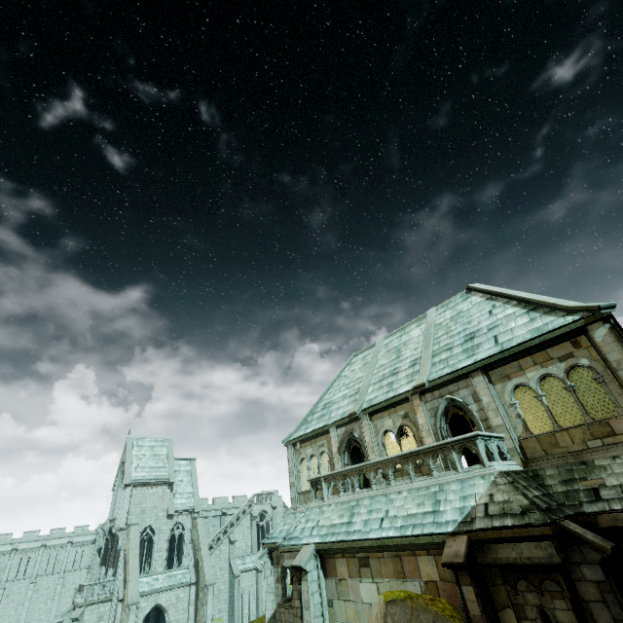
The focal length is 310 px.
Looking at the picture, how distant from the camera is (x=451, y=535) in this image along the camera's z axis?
930cm

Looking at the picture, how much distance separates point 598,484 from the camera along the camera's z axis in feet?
30.3

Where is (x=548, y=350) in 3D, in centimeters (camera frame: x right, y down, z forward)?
(892, 148, 1173)

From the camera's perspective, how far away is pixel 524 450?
37.6ft

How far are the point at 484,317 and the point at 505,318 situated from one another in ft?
4.35

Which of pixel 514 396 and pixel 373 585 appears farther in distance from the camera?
pixel 514 396

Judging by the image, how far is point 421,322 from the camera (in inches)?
804

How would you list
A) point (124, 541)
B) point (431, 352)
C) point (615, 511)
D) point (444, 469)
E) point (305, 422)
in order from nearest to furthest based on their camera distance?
1. point (615, 511)
2. point (444, 469)
3. point (431, 352)
4. point (305, 422)
5. point (124, 541)

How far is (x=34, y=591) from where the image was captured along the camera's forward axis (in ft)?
162

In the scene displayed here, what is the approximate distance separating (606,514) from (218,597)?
42.3 metres

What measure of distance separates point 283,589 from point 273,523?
29.6m

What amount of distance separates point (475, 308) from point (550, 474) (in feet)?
28.6

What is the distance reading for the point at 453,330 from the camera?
16906 millimetres

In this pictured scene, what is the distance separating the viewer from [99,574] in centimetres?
3462

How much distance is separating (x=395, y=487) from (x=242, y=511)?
39.1 m

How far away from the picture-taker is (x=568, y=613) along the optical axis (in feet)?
24.0

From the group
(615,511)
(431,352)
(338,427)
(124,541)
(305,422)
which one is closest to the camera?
(615,511)

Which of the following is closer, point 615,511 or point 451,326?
point 615,511

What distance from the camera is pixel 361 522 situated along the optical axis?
1218 centimetres

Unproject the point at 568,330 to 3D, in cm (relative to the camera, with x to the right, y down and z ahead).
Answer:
(924, 68, 1118)

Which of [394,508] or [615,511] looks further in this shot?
[394,508]

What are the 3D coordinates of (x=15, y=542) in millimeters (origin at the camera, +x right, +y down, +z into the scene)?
(-48203, 37596, 50656)

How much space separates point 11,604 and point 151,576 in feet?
123
